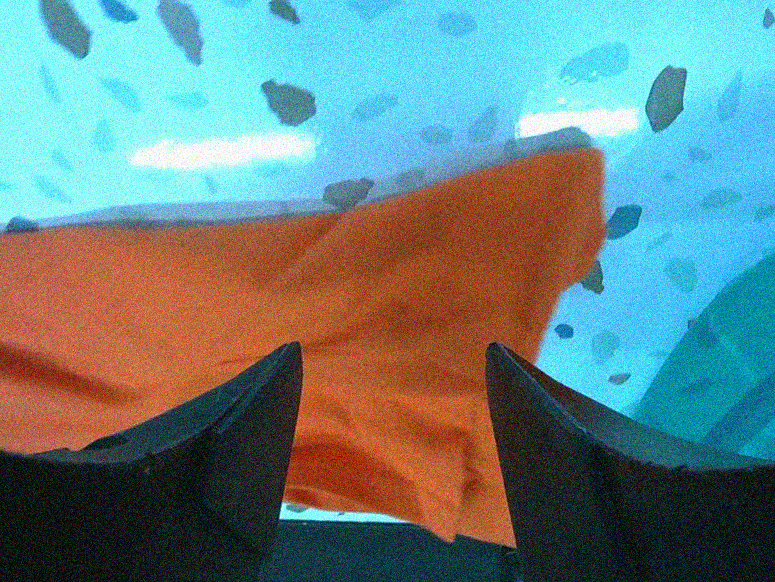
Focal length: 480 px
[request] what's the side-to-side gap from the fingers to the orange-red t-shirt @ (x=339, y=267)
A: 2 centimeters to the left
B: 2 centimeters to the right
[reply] A
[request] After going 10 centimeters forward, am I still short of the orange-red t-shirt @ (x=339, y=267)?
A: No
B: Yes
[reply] A
